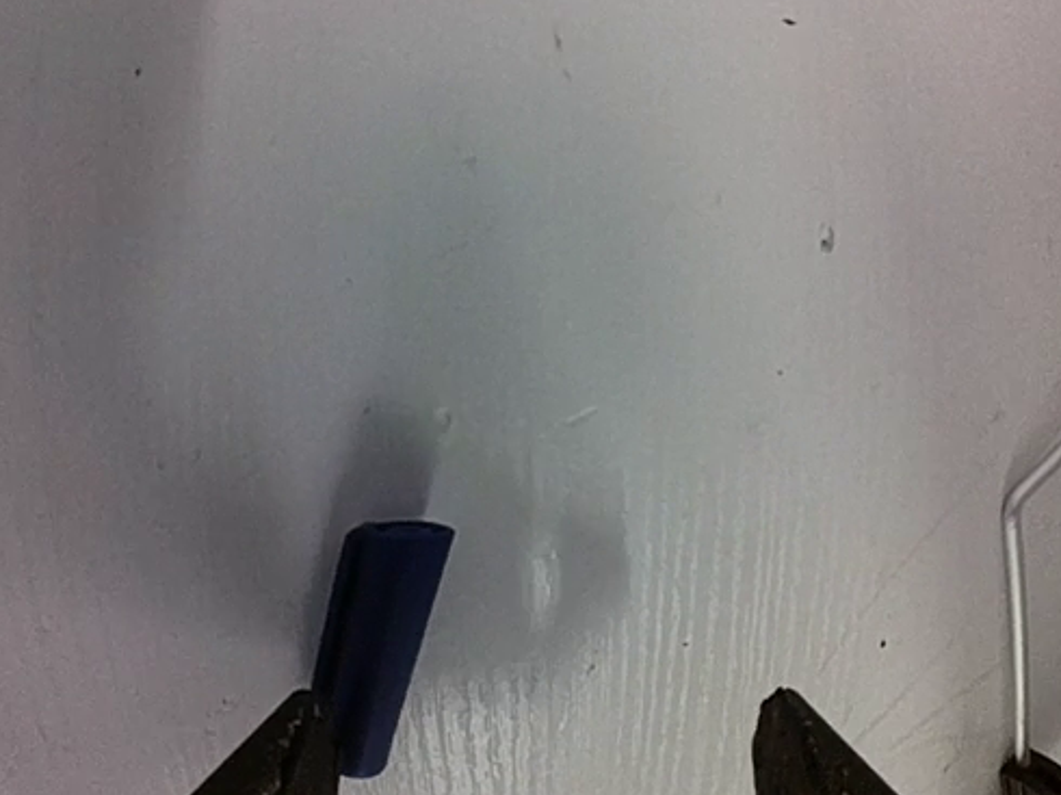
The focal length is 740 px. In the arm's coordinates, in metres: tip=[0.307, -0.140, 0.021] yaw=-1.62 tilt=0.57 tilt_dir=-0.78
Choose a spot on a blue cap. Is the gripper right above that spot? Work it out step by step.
Blue cap: at (384, 637)
Going straight down, the gripper lands at: (501, 659)
Error right in the picture: about -0.021 m
Error up in the picture: about 0.010 m
Picture right, in the arm's axes = (cos(yaw), sin(yaw)) = (cos(-1.62), sin(-1.62)) = (-0.049, -0.999)
Picture up, in the arm's axes = (-sin(yaw), cos(yaw)) = (0.999, -0.049)
Move = error right * picture right + error up * picture up = -0.021 * (-0.049, -0.999) + 0.010 * (0.999, -0.049) = (0.011, 0.020) m
Goal = tip + move = (0.307, -0.140) + (0.011, 0.020) = (0.318, -0.120) m
Length of the move = sqrt(0.011^2 + 0.020^2) = 0.023 m
Lined up (within 0.02 m)? 0.023 >= 0.02, so no
